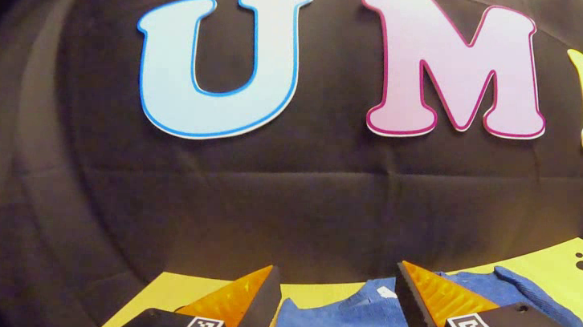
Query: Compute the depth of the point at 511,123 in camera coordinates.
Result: 325 mm
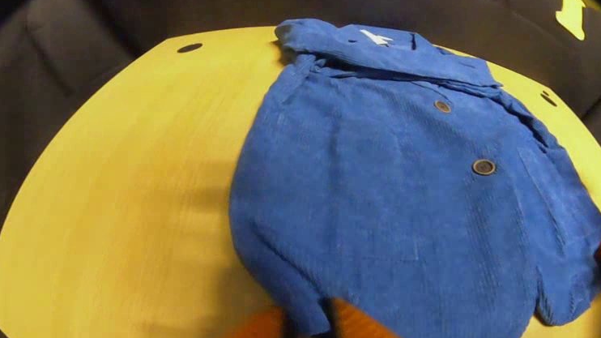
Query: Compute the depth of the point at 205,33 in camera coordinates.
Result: 537 mm
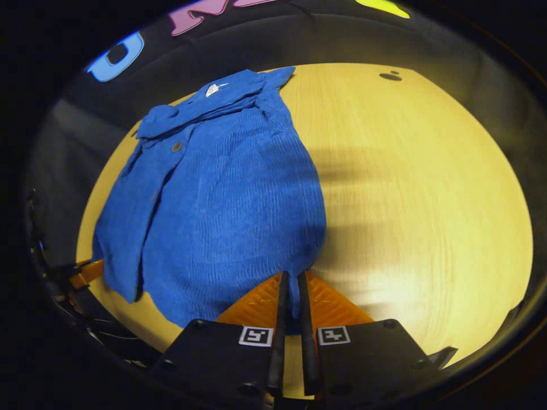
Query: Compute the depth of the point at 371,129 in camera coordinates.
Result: 188 mm
